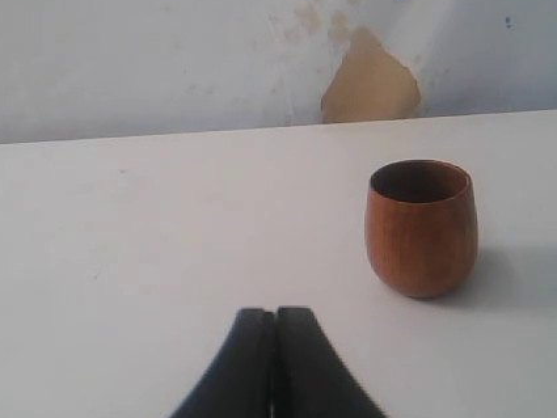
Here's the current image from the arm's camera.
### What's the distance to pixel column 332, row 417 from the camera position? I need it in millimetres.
About 81 mm.

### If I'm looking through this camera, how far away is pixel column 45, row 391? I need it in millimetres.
About 398 mm.

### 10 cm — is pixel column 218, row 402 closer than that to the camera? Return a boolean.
True

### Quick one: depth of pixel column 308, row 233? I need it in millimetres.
About 532 mm.

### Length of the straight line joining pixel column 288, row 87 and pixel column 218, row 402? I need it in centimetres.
About 68.9 cm.

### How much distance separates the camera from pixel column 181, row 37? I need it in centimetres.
About 72.5 cm.

